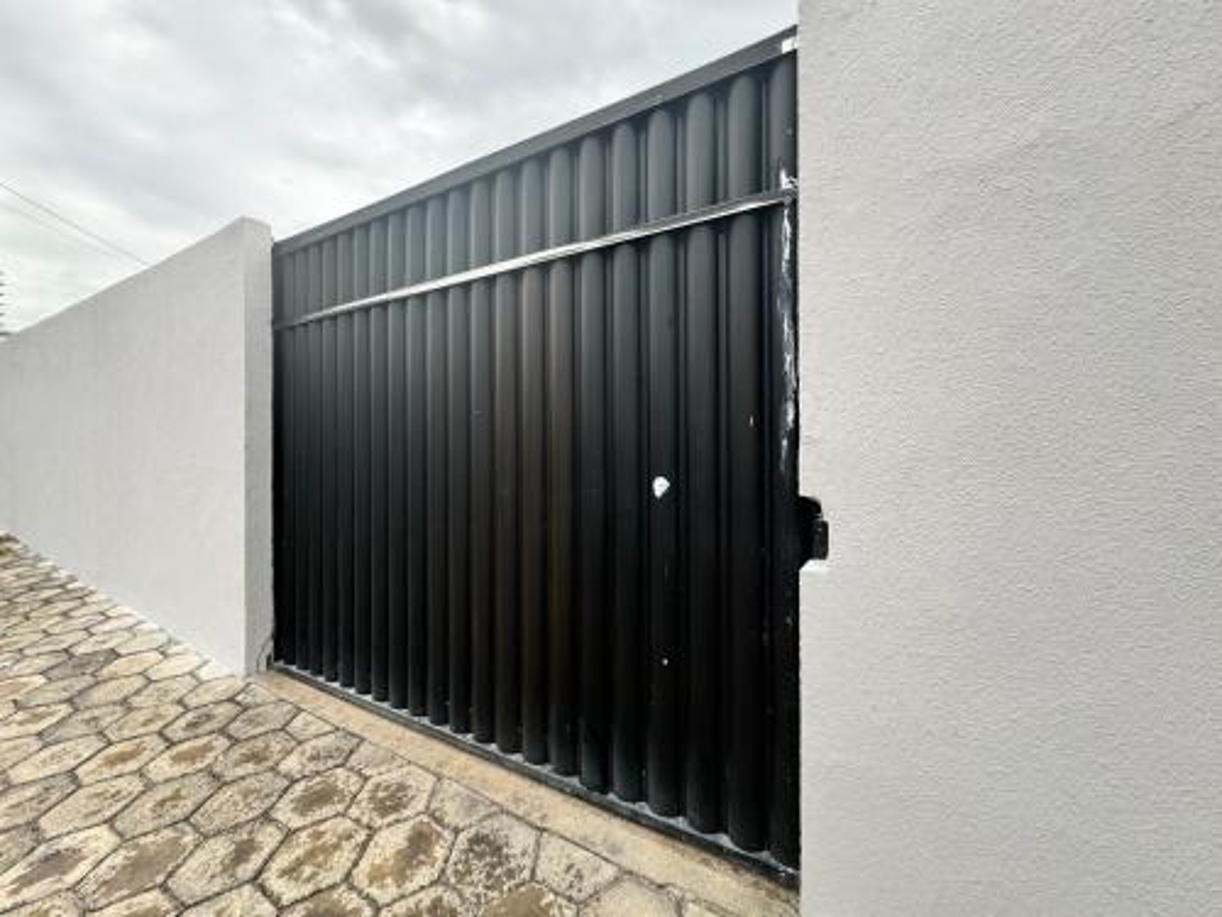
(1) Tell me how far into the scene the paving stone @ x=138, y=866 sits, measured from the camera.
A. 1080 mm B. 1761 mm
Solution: A
